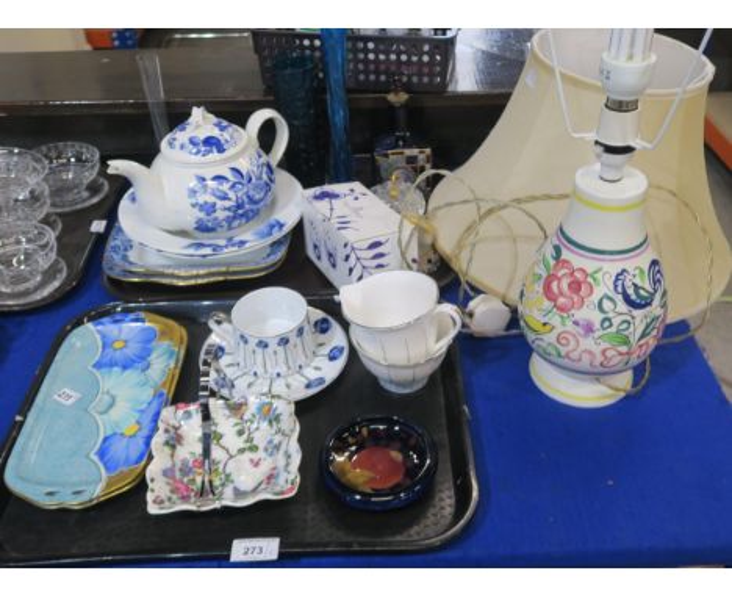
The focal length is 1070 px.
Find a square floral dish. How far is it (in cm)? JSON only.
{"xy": [233, 456], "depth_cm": 112.1}
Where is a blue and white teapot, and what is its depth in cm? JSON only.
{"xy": [207, 176], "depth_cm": 131.1}
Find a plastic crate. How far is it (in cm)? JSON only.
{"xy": [368, 58], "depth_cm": 152.4}
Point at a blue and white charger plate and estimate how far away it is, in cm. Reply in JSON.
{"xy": [182, 273], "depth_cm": 134.0}
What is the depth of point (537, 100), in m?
1.129
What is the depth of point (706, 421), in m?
1.168
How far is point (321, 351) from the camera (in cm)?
123.1
